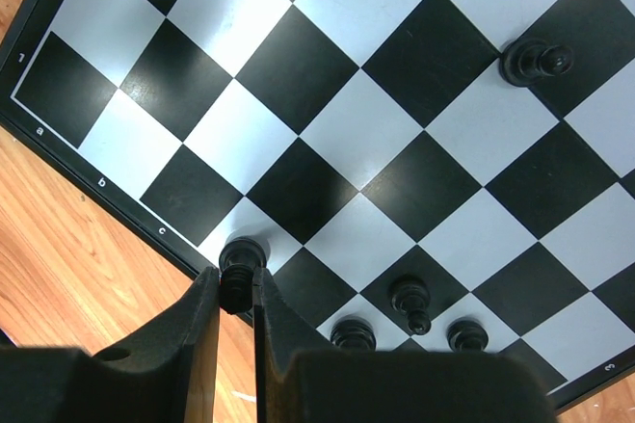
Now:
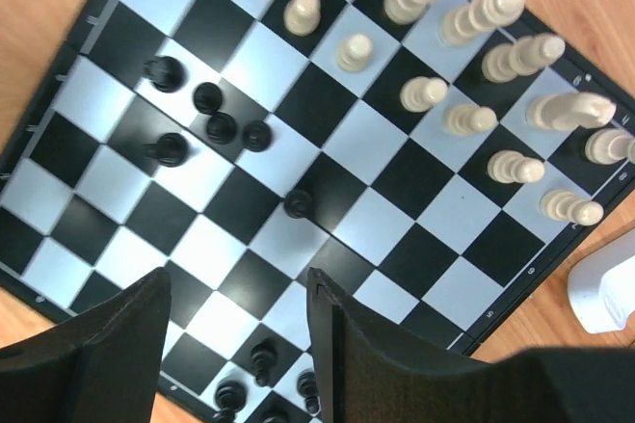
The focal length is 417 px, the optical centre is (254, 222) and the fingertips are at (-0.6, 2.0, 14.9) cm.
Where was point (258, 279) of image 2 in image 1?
[429, 181]
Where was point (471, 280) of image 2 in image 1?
out of view
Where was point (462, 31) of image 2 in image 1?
out of view
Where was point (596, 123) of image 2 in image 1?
out of view
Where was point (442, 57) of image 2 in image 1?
out of view
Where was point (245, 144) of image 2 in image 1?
out of view
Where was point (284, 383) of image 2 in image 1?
[430, 330]
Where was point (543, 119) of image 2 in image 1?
out of view
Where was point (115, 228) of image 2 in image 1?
[222, 82]
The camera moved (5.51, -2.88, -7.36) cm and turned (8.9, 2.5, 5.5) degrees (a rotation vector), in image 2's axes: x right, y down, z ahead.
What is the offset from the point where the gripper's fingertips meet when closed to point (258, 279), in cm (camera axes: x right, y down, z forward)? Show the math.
Match in image 1: (429, 181)
Lens distortion: small
Corrected for the turn = (429, 181) rotated by (-8.9, -2.5, -5.5) degrees = (405, 231)
Parallax in x = 405 − 258 = 147 px
Pixels from centre = 405 − 254 = 151 px
Depth = (focal length × move right − pixels from centre × move ahead) ÷ parallax = (417 × 5.51 − 151 × (-7.36)) ÷ 147 = (2297.67 − (-1111.36)) ÷ 147 = 3409.03 ÷ 147 = 23.2 cm
Right of the camera = (x − centre x) × depth ÷ focal length = (258 − 254) × 23.2 ÷ 417 = 0.2 cm
Down from the camera = (y − centre y) × depth ÷ focal length = (279 − 222) × 23.2 ÷ 417 = 3.2 cm
From the fingertips = (right, down, depth) − fingertips = (0.2, 3.2, 23.2) − (-0.6, 2.0, 14.9) = (0.8, 1.2, 8.3) cm
If I closed now, would that point be between the fingertips? no
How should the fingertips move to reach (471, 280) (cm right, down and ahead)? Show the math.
Match in image 1: out of view, so can't triangulate
Depth ≈ 22.5 cm
Right of the camera ≈ 11.9 cm
Down from the camera ≈ 3.2 cm
From the fingertips = (right, down, depth) − fingertips = (11.9, 3.2, 22.5) − (-0.6, 2.0, 14.9) = (12.5, 1.2, 7.6) cm
If I closed now, would that point be between the fingertips? no
